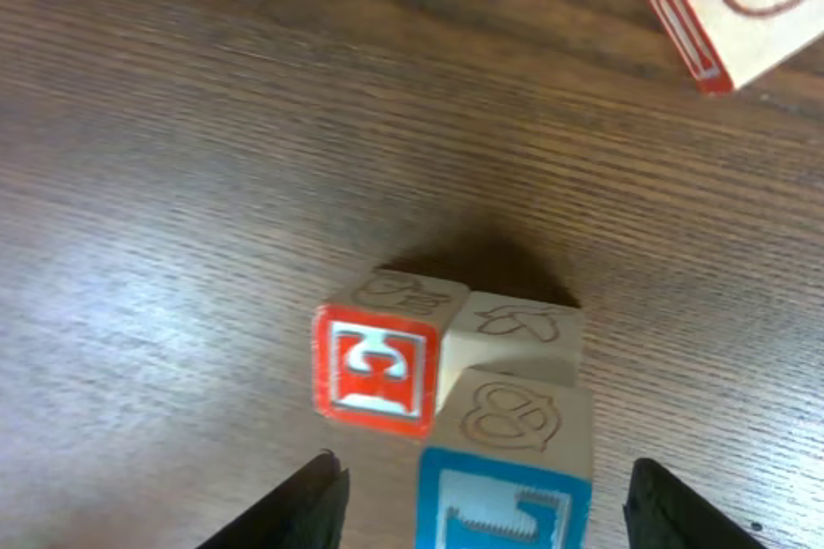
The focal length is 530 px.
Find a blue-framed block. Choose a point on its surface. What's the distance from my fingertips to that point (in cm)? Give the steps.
Where the fingertips would meet: pixel (481, 484), depth ≈ 9.5 cm
Blue-framed block: pixel (499, 510), depth ≈ 9.1 cm
Ahead = object depth − fingertip depth = 9.1 − 9.5 = -0.4 cm
Right of the fingertips ≈ 0.3 cm
Down from the fingertips ≈ 0.3 cm
Distance = √(ahead² + right² + down²) = √((-0.4)² + 0.3² + 0.3²) = 0.6 cm
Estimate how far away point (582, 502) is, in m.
0.087
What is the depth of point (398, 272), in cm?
14.7
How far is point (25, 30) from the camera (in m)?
0.146
